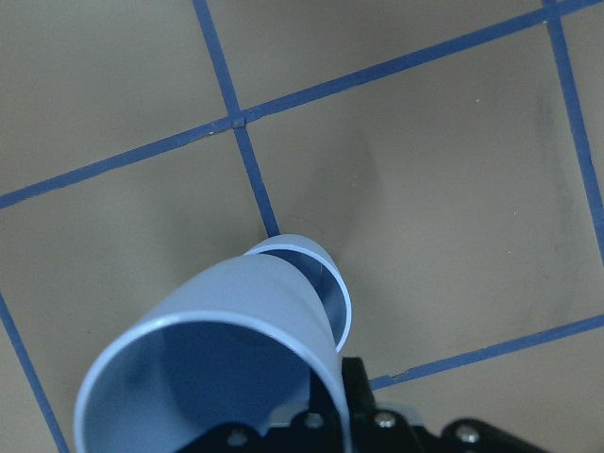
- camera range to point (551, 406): 359 mm
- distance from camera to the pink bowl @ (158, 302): not in this picture
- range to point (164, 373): 175 mm
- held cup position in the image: (216, 358)
